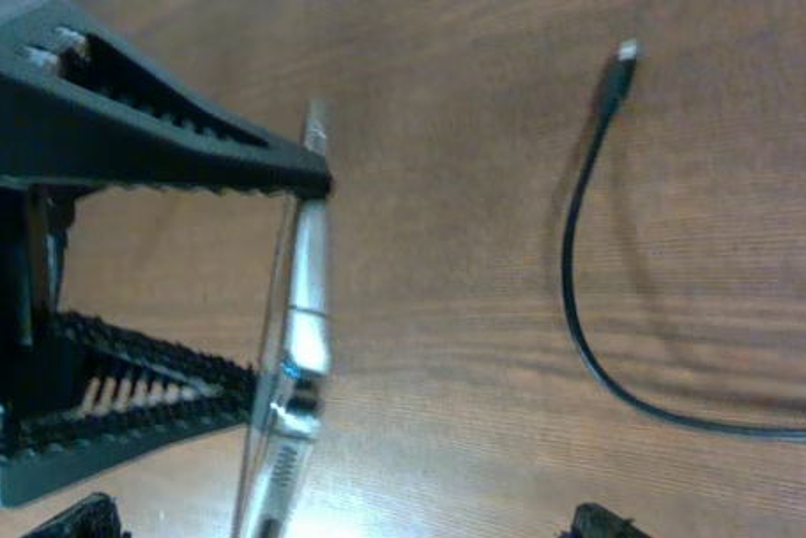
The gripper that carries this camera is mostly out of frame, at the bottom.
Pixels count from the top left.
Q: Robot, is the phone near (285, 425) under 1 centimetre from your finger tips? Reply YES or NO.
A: NO
